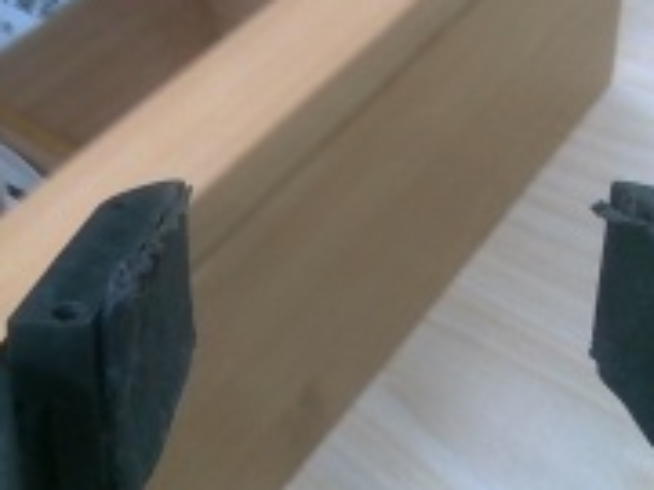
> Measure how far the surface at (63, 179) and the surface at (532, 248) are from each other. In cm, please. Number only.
12.8
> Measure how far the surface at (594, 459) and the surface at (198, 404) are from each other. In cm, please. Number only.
8.7
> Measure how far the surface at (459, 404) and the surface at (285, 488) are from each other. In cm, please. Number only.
4.3
